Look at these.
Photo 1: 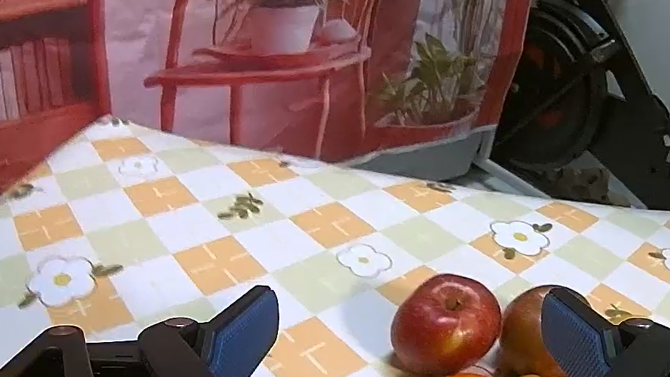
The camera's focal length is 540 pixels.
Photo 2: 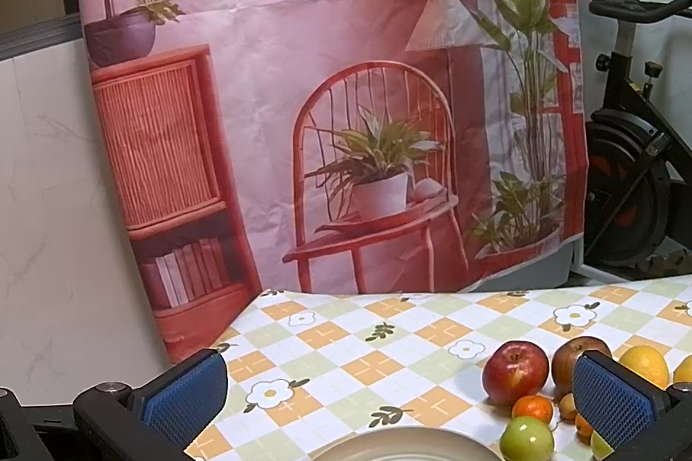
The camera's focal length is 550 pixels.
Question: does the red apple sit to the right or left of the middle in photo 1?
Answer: Right

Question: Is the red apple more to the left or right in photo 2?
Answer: Right

